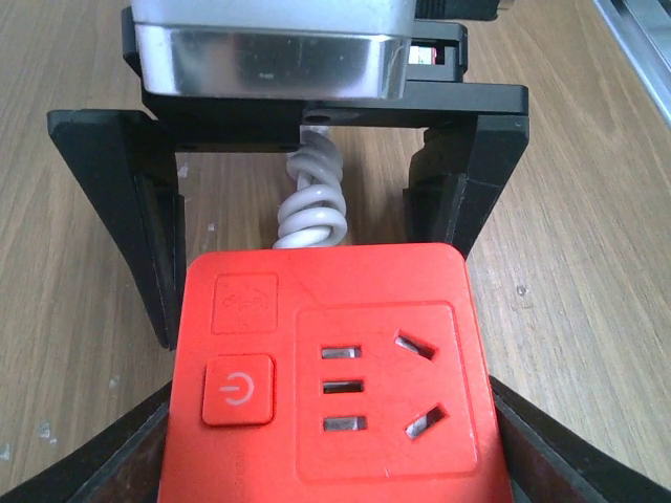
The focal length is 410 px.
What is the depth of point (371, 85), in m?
0.068
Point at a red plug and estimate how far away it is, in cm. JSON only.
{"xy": [331, 383], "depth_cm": 7.6}
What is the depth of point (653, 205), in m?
0.197
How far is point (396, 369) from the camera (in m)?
0.076
